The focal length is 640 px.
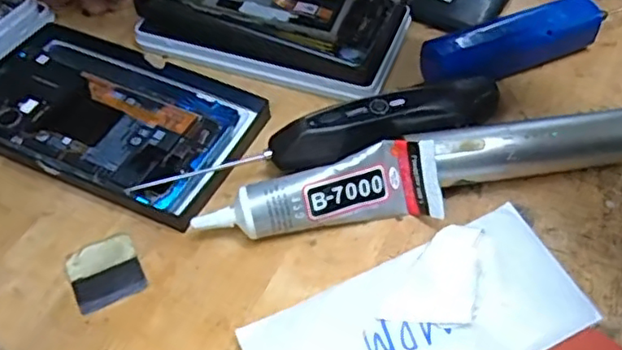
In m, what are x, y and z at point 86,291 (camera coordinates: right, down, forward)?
(-0.117, 0.061, 0.353)

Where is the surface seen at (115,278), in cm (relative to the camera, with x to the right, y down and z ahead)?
(-10.3, 5.5, 35.5)

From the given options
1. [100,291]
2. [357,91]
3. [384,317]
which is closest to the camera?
[384,317]

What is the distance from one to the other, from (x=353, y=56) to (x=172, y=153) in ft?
0.436

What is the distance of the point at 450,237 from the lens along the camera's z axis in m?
0.343

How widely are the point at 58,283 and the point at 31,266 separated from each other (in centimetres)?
2.1

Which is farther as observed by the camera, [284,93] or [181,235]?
[284,93]

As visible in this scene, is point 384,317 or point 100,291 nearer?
point 384,317

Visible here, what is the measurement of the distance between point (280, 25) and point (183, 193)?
0.439ft

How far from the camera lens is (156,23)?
1.511 ft

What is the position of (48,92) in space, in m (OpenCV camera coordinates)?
(-0.166, -0.053, 0.426)

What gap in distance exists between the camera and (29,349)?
13.13 inches

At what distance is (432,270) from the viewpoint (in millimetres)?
334

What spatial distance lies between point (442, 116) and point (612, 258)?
0.128 meters

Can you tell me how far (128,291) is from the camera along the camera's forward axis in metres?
0.350

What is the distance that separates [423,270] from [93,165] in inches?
7.98

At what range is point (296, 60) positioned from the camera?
1.432 feet

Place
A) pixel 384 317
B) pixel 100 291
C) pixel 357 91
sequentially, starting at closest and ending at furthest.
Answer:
pixel 384 317 < pixel 100 291 < pixel 357 91

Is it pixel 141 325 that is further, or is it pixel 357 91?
pixel 357 91

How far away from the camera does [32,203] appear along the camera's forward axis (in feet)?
1.284

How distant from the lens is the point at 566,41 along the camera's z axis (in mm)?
434

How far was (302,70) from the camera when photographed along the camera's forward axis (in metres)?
0.435

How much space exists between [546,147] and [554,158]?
0.42 inches
